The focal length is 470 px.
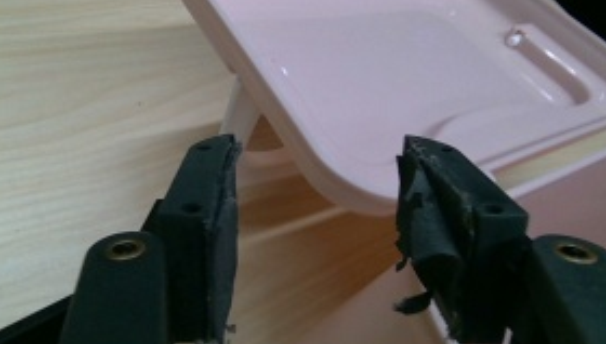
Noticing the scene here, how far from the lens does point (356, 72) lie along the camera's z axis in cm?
22.0

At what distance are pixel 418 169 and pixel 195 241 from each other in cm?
4.8

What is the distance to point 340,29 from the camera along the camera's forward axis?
0.798 feet

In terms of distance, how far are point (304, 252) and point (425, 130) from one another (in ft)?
0.326

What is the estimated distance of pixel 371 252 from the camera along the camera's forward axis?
278mm

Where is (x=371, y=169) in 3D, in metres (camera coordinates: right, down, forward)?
(0.022, -0.001, 0.154)

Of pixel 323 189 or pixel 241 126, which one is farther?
pixel 241 126

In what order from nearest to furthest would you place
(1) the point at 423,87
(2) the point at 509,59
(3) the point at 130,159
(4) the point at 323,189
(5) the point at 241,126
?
(4) the point at 323,189
(5) the point at 241,126
(1) the point at 423,87
(3) the point at 130,159
(2) the point at 509,59

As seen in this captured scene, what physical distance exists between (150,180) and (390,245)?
14.4cm

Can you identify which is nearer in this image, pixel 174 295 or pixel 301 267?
pixel 174 295

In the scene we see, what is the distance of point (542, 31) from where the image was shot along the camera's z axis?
28.4cm

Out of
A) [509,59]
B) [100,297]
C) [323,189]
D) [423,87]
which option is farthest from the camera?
[509,59]

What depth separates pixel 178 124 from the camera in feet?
0.901

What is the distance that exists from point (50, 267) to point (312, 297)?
128mm

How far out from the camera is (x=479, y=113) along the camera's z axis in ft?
0.700

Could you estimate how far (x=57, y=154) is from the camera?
23.7 centimetres

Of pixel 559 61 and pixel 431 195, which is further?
pixel 559 61

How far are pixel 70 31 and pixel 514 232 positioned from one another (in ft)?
0.949

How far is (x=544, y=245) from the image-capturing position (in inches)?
2.82

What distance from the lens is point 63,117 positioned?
0.249 meters

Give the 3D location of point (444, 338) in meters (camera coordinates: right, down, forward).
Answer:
(0.033, 0.038, 0.112)

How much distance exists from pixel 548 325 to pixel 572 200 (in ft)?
0.524

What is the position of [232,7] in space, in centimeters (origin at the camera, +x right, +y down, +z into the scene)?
(-3.4, -8.0, 22.3)
